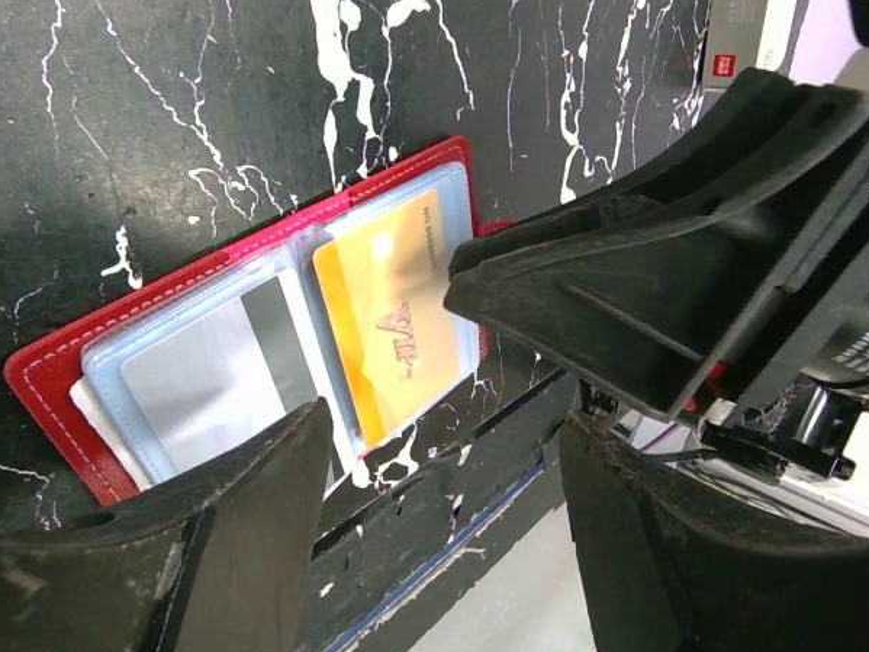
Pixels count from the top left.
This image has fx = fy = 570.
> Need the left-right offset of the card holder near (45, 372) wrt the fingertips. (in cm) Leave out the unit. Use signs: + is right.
-8.9
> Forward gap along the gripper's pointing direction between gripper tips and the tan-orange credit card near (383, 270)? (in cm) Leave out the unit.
6.0
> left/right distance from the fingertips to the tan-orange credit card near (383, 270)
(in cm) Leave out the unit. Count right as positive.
-2.1
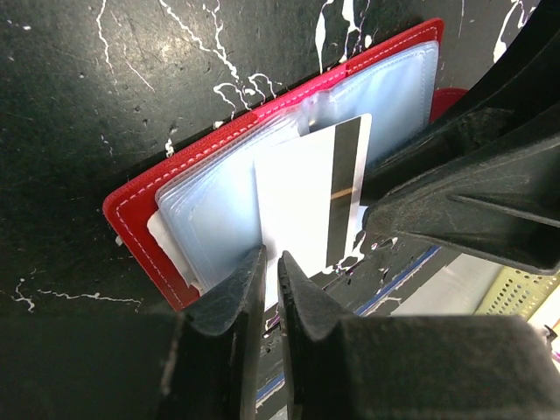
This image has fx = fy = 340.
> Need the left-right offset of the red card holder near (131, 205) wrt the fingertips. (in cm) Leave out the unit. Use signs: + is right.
-4.1
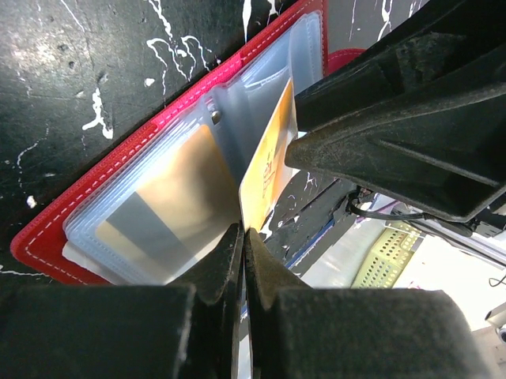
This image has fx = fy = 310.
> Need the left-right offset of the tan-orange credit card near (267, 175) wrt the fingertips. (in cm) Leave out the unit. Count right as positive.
1.1
